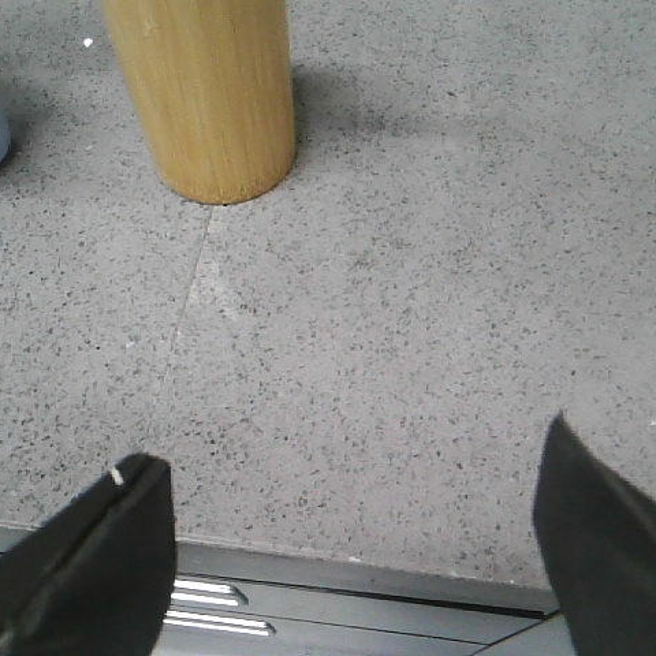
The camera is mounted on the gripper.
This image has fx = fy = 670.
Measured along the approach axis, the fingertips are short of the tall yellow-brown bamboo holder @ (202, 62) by 20.2cm.
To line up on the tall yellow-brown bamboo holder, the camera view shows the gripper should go up.
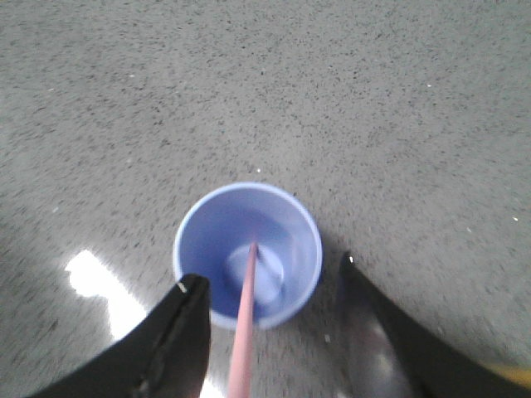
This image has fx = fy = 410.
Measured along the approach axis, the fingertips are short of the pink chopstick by 3.3cm.
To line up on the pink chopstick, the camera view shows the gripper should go down.
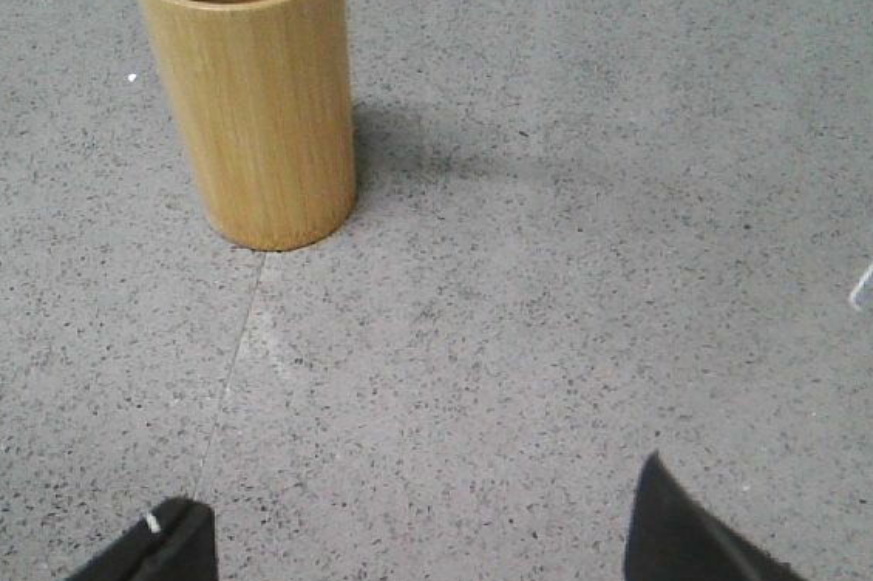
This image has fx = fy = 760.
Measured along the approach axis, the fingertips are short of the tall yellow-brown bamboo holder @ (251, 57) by 20.4cm.
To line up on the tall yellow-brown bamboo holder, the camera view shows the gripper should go up.
